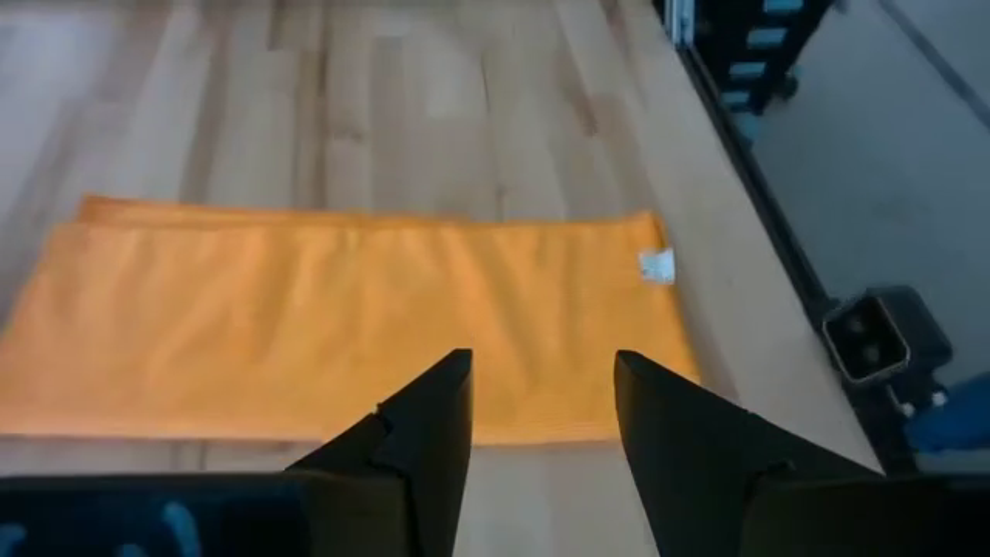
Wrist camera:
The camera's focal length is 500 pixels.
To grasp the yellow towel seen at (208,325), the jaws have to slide left.
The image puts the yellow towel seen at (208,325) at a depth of 0.29 meters.
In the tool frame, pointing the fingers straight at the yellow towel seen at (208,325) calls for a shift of 0.18 meters left and 0.07 meters down.
